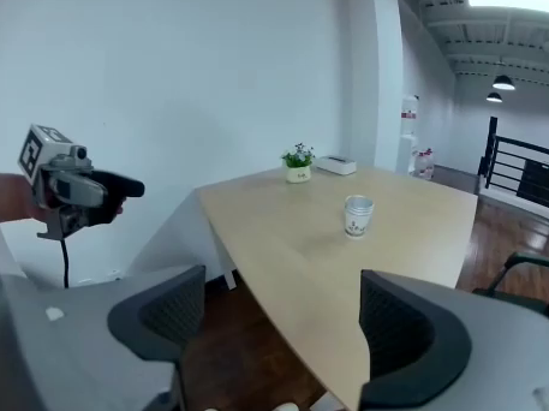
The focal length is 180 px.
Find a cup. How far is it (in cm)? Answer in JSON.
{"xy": [359, 214], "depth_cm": 46.1}
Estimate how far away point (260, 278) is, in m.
0.387
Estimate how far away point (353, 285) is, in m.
0.348
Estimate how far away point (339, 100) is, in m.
1.350
